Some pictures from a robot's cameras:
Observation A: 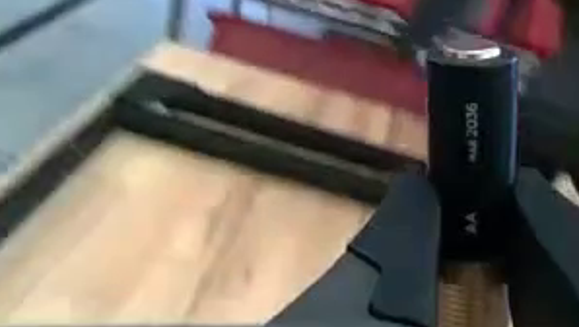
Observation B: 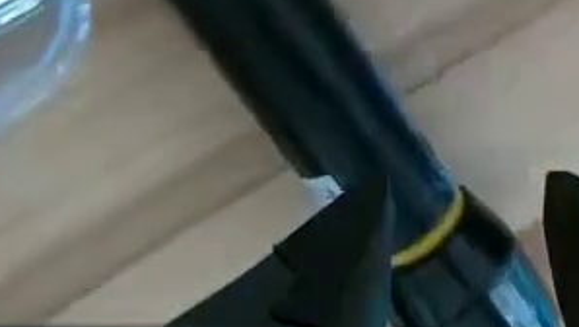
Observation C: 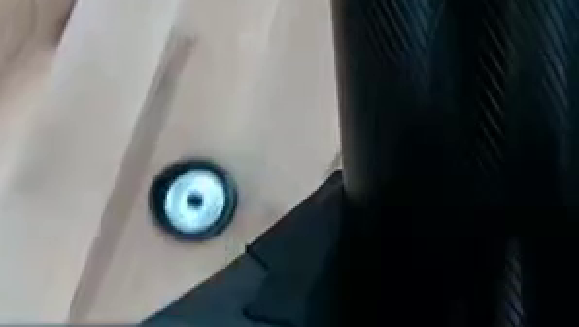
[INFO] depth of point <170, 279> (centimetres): 29
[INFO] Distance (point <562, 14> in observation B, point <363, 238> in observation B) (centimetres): 16
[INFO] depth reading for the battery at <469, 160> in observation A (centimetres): 9
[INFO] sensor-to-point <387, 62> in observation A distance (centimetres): 123
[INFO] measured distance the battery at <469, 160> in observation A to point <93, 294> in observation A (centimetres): 39
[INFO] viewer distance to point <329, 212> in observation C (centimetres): 9
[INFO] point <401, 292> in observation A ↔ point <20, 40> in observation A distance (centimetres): 229
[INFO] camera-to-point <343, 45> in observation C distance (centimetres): 8
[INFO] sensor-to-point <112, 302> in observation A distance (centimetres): 44
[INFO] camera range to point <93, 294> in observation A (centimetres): 44
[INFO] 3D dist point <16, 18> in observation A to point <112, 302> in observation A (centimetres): 205
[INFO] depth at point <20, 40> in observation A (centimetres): 215
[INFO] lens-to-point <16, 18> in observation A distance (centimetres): 225
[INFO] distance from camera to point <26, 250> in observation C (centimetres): 29
